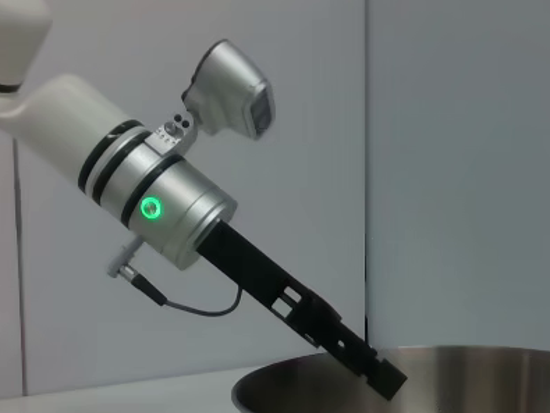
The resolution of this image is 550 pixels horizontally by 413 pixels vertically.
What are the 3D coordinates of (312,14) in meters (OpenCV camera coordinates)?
(0.043, -0.215, 0.960)

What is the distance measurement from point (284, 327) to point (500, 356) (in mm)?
491

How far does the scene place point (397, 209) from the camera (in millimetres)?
954

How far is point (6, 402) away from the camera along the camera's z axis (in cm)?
78.4

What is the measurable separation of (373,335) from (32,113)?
0.60 meters

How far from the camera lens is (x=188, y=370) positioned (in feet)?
2.92

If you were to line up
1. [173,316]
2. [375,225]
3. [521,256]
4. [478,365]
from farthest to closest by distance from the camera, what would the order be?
[375,225] > [173,316] > [521,256] > [478,365]

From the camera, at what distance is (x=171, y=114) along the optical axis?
34.51 inches

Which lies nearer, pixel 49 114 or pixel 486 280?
pixel 49 114

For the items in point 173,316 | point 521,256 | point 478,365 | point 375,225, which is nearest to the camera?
point 478,365

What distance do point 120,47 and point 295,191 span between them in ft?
0.81

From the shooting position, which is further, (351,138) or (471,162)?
(351,138)

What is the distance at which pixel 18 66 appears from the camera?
0.52 meters

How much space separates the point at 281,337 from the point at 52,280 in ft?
0.88

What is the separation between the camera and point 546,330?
2.466 feet

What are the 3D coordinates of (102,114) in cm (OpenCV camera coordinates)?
(-10.1, -5.4, 51.2)

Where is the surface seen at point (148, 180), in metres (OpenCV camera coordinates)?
(-0.073, -0.015, 0.496)

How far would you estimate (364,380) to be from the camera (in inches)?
19.23

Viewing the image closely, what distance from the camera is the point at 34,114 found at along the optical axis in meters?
0.51

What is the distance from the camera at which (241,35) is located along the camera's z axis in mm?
916

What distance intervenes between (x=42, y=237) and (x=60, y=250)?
2.1cm

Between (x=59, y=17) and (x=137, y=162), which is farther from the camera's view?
(x=59, y=17)

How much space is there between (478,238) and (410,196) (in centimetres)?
12.1
